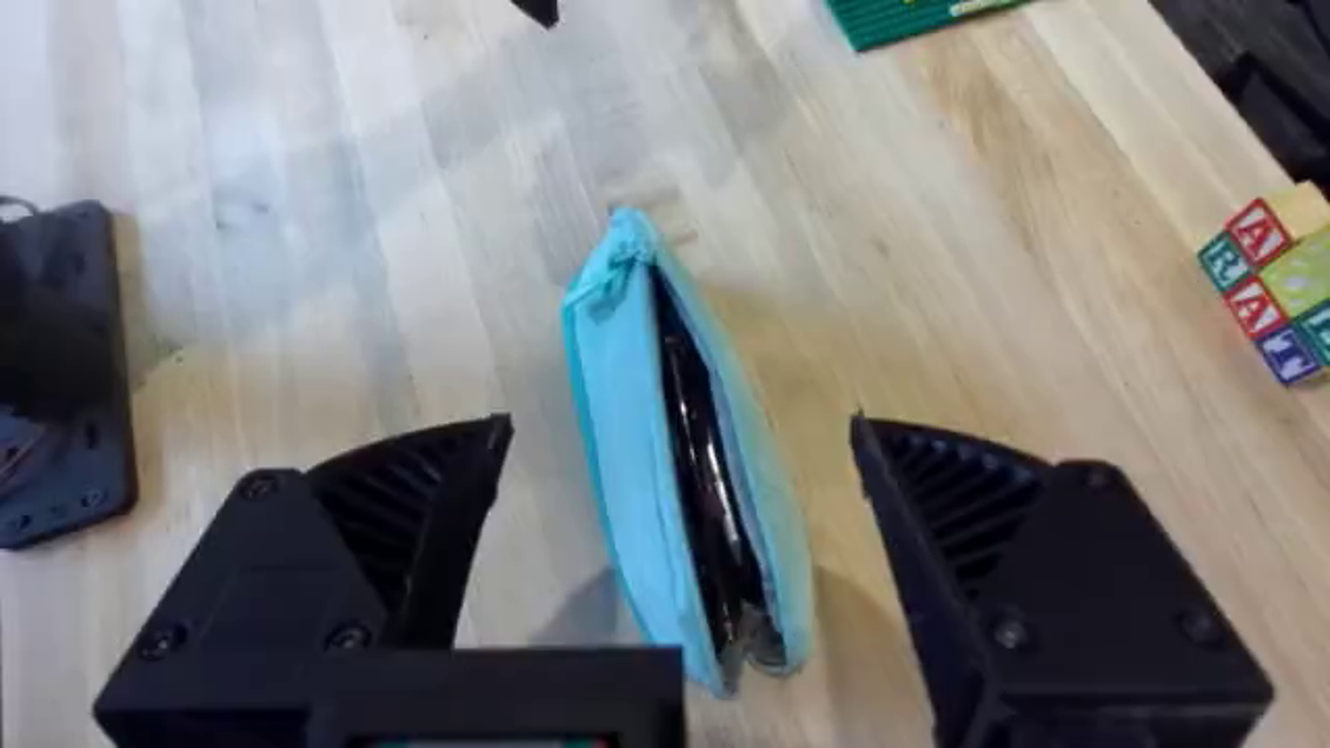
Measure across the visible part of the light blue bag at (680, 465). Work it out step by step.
Actual span ~ 21.2 cm
Edges: (600, 241), (750, 660)
Span in pixels = sqrt((750 - 600)**2 + (660 - 241)**2) = 445 px
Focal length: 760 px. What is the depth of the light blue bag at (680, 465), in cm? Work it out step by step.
Depth = focal length * actual span / span in pixels = 760 * 21.2 / 445 = 36.2 cm
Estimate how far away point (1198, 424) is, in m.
0.413
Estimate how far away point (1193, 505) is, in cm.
39.6
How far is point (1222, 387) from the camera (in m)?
0.421
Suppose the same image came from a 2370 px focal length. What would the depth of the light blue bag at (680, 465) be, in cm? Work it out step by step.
Depth = focal length * actual span / span in pixels = 2370 * 21.2 / 445 = 112.9 cm
